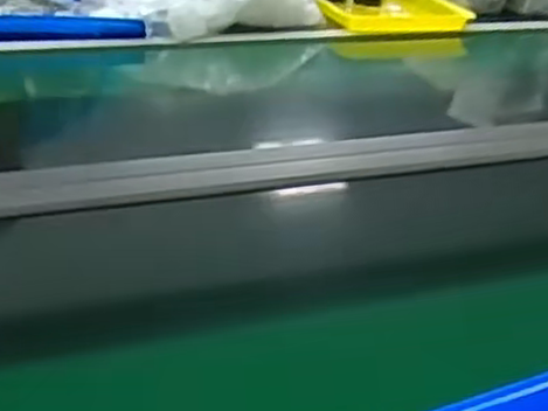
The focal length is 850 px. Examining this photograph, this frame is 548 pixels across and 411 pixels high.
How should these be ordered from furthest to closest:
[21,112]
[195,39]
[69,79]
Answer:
[21,112] > [69,79] > [195,39]

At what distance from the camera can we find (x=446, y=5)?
1401mm

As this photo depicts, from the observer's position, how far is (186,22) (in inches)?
47.38

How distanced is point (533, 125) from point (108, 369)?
0.985 m

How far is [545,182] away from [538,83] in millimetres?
274

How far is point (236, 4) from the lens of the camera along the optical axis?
122.6 centimetres

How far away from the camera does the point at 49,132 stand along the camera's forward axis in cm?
154.9

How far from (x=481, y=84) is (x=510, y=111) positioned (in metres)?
0.070

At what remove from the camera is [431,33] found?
1370 millimetres

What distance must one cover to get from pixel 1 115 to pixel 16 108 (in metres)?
0.033

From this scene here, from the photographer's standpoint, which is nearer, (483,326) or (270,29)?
(483,326)

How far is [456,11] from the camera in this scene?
138.0 centimetres

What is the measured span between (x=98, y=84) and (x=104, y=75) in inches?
0.96

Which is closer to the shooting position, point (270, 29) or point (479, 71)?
point (270, 29)

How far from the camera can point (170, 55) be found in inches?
47.79

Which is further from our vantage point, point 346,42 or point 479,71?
point 479,71

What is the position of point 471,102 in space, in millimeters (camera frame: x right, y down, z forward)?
(363, -191, 1590)

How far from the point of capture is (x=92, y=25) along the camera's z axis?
1.178m

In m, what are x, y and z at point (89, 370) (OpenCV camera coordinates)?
(-0.179, 0.160, 0.812)

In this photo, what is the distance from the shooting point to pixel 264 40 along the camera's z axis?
1292 mm

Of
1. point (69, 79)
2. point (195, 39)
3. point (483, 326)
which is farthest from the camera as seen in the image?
point (69, 79)

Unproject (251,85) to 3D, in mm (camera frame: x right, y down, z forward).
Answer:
(-36, -189, 1344)

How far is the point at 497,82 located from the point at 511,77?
2.8 cm
